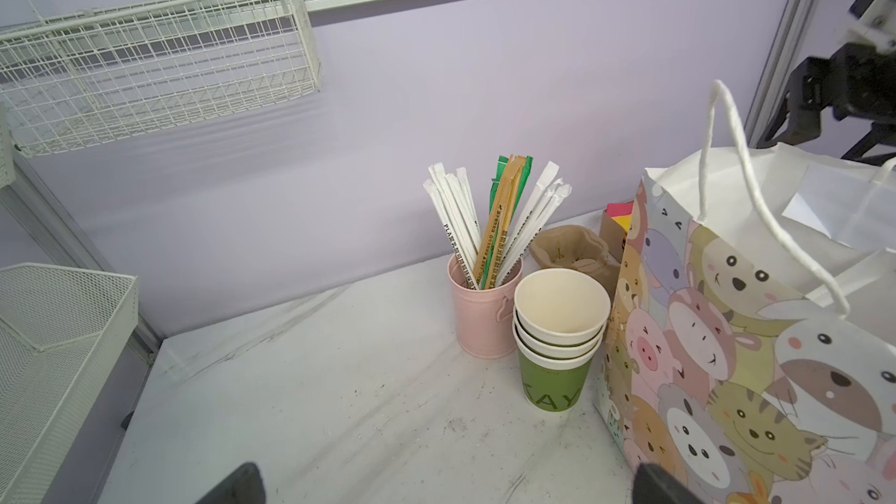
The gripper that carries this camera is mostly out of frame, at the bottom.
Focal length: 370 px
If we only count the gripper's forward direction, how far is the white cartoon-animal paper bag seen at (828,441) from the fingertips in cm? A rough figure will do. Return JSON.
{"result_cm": 5}
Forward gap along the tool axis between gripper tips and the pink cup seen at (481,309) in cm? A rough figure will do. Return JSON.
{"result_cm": 31}
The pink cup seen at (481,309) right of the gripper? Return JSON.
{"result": true}
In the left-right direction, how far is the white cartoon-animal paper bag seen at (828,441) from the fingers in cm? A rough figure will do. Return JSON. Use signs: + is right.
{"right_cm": 17}
